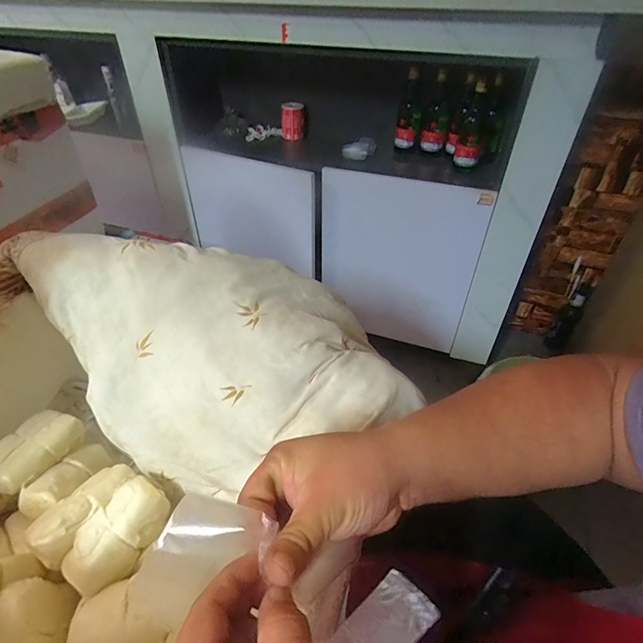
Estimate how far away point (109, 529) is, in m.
0.390
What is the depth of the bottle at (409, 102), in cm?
98.1
